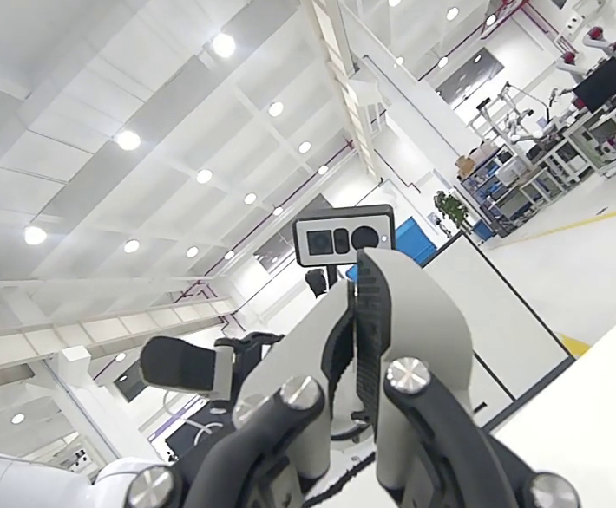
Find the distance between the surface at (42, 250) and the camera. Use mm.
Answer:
About 4657 mm.
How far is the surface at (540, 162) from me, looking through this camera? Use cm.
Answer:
About 562.6 cm.
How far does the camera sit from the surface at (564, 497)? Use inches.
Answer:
About 2.5 in.
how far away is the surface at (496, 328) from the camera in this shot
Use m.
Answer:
About 2.097 m.
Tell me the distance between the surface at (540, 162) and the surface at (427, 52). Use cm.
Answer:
About 246.8 cm.
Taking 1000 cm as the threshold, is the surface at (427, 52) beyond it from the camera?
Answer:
No.
